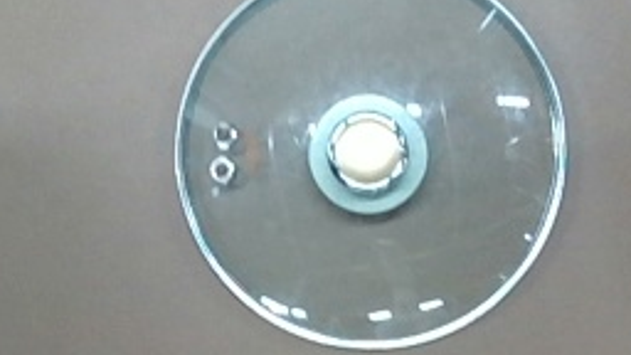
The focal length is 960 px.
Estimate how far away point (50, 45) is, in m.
0.593
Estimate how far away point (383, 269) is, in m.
0.598
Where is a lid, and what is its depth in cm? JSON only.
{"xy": [373, 134], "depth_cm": 53.5}
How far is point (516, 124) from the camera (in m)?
0.591
